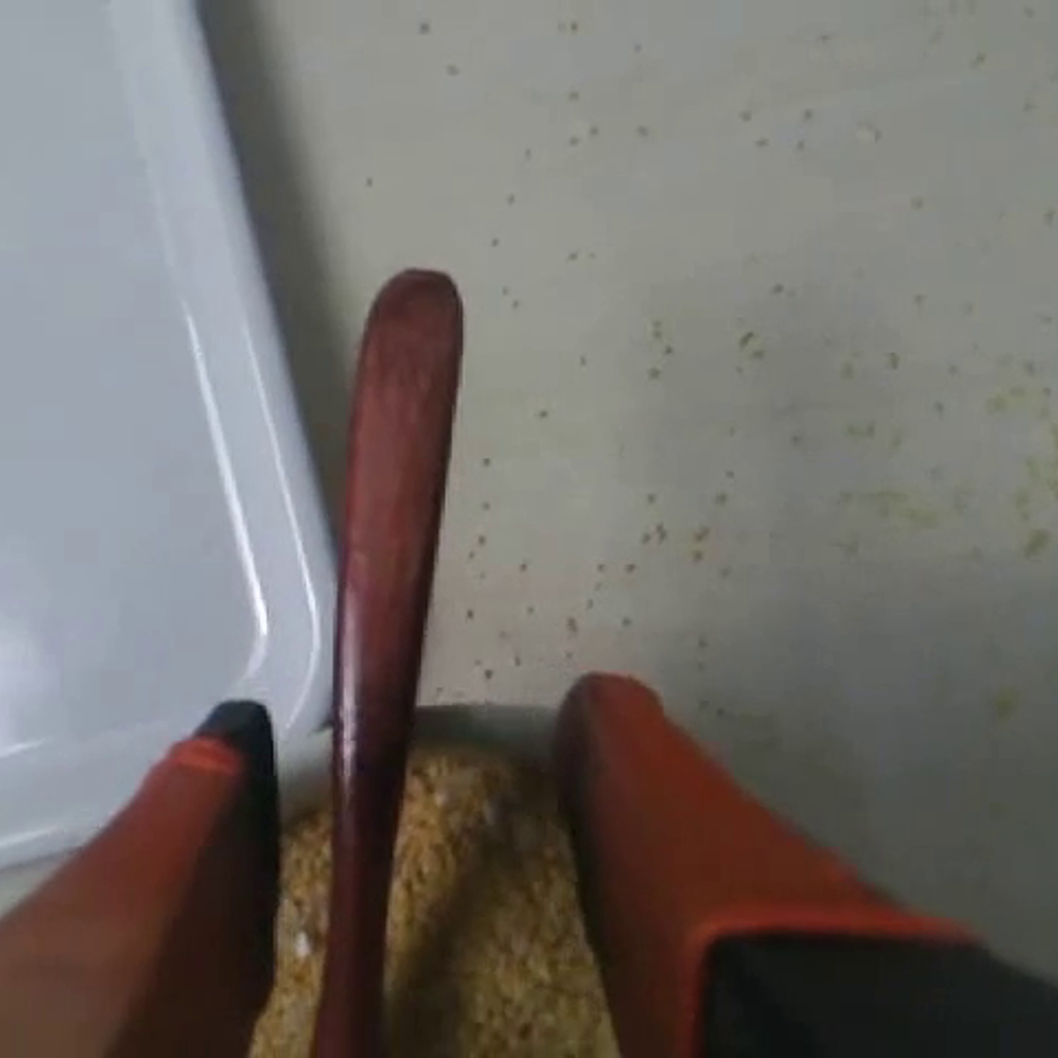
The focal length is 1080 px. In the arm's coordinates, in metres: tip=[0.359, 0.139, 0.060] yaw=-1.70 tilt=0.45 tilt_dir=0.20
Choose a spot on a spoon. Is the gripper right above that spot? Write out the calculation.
Spoon: at (364, 706)
Where the gripper would land: (460, 734)
Error right in the image ≈ -0.005 m
Error up in the image ≈ 0.010 m
Image right, in the arm's axes = (cos(yaw), sin(yaw)) = (cos(-1.70), sin(-1.70)) = (-0.129, -0.992)
Image up, in the arm's axes = (-sin(yaw), cos(yaw)) = (0.992, -0.129)
Move = error right × image right + error up × image up = -0.005 × (-0.129, -0.992) + 0.010 × (0.992, -0.129) = (0.011, 0.004) m
New position = tip + move = (0.359, 0.139) + (0.011, 0.004) = (0.370, 0.143) m
Distance to move = √(0.011² + 0.004²) = 0.012 m
Lined up (within 0.02 m)? 0.012 < 0.02, so yes
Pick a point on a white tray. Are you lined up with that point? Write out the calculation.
White tray: at (16, 527)
Where the gripper would land: (460, 734)
Error right in the image ≈ -0.094 m
Error up in the image ≈ 0.030 m
Image right, in the arm's axes = (cos(yaw), sin(yaw)) = (cos(-1.70), sin(-1.70)) = (-0.129, -0.992)
Image up, in the arm's axes = (-sin(yaw), cos(yaw)) = (0.992, -0.129)
Move = error right × image right + error up × image up = -0.094 × (-0.129, -0.992) + 0.030 × (0.992, -0.129) = (0.042, 0.089) m
New position = tip + move = (0.359, 0.139) + (0.042, 0.089) = (0.401, 0.228) m
Distance to move = √(0.042² + 0.089²) = 0.098 m
Lined up (within 0.02 m)? 0.098 ≥ 0.02, so no
